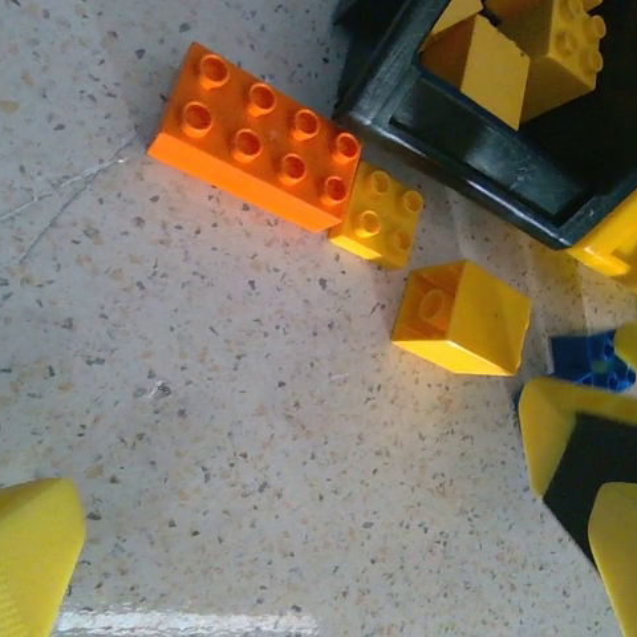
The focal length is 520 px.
Can you estimate how wide the orange brick @ (231, 132) actually is?
a. 5.6cm b. 9.1cm c. 2.2cm d. 3.5cm

d.

how long the orange brick @ (231, 132) is?
a. 12.7cm b. 6.3cm c. 25.7cm

b.

Check which of the small yellow brick @ (474, 56) and the orange brick @ (231, 132) is farther from the camera.
a. the small yellow brick b. the orange brick

a.

Measure the straight-line distance from the yellow cube @ (462, 319) to the orange brick @ (231, 132).
a. 9.9cm b. 5.9cm c. 3.5cm

a.

